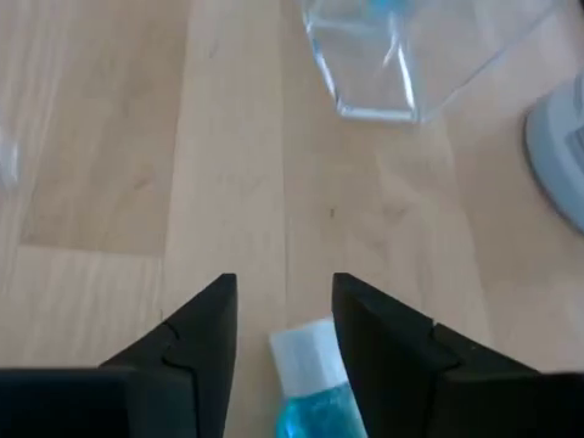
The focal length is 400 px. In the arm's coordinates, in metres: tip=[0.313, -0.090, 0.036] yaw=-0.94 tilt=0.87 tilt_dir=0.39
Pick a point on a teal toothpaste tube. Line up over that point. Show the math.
Teal toothpaste tube: pixel (308, 370)
Where the gripper would land: (245, 319)
Gap right in the image: about 0.017 m
Gap up in the image: about -0.019 m
Image right, in the arm's axes = (cos(yaw), sin(yaw)) = (cos(-0.94), sin(-0.94)) = (0.590, -0.808)
Image up, in the arm's axes = (-sin(yaw), cos(yaw)) = (0.808, 0.590)
Move = gap right * image right + gap up * image up = 0.017 * (0.590, -0.808) + (-0.019) * (0.808, 0.590) = (-0.005, -0.025) m
Target = tip + move = (0.313, -0.090) + (-0.005, -0.025) = (0.308, -0.115) m
Length of the move = sqrt((-0.005)^2 + (-0.025)^2) = 0.025 m
Lined up already (within 0.02 m)? 0.025 >= 0.02, so no
